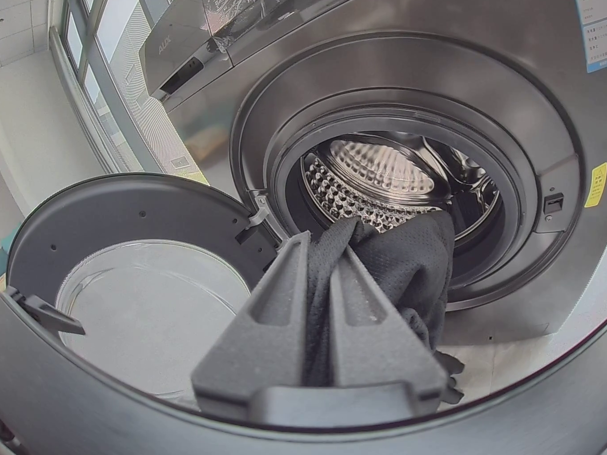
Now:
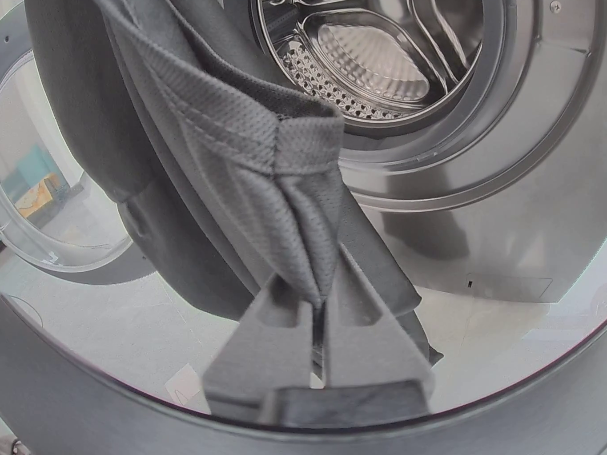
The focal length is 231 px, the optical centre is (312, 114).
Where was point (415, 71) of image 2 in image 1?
[424, 177]
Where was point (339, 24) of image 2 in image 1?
[353, 142]
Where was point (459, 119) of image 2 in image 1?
[481, 269]
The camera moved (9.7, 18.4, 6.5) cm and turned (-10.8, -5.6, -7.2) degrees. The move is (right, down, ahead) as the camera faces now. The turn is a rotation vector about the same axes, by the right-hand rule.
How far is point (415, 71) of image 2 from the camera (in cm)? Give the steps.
Match in image 1: (424, 177)
Lens distortion: too large to triangulate
Estimated depth ≈ 45.6 cm
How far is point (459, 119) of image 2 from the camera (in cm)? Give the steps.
Match in image 1: (481, 269)
Lens distortion: too large to triangulate
Estimated depth ≈ 17.7 cm
